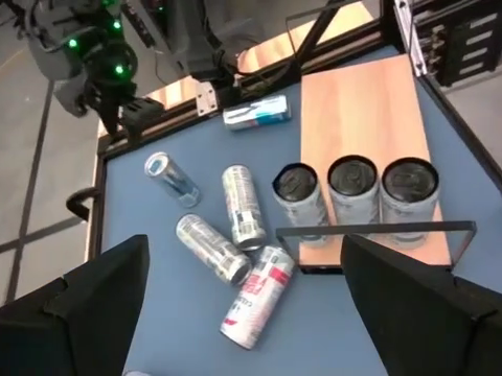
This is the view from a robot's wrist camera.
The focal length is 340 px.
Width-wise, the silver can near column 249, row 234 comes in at 5 cm.
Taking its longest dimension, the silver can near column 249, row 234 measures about 16 cm.
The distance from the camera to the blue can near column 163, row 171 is 60 cm.
